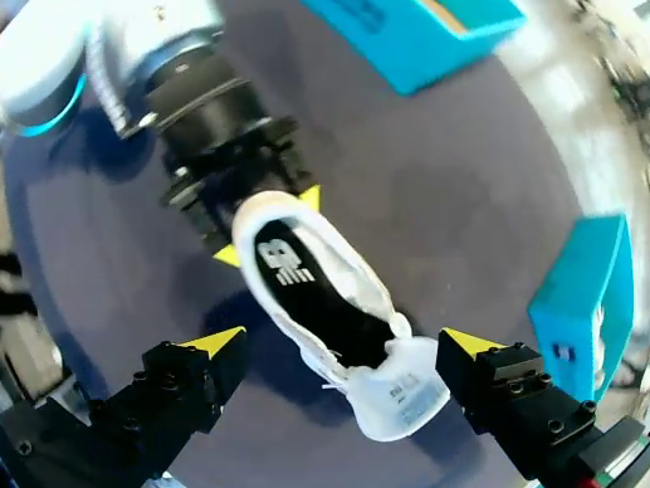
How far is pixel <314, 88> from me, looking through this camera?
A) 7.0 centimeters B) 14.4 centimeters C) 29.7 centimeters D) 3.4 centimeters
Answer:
C) 29.7 centimeters
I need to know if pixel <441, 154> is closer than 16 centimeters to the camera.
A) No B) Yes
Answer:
A) No
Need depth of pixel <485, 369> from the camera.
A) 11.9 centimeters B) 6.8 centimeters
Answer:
B) 6.8 centimeters
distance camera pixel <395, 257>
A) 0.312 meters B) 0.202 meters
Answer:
A) 0.312 meters
